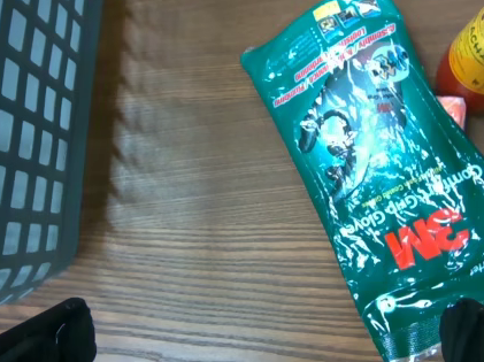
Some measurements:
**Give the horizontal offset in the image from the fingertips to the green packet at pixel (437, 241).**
Right: 12.0cm.

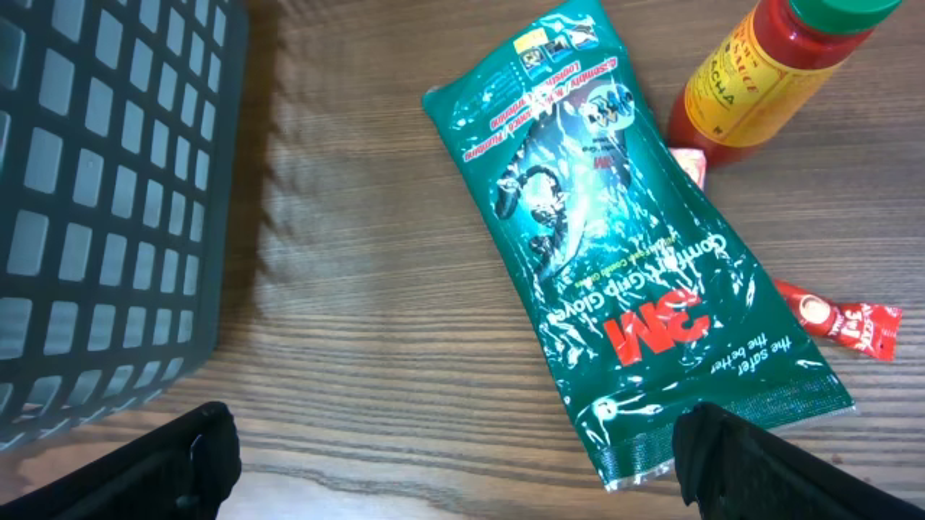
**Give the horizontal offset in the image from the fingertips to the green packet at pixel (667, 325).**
Right: 11.9cm.

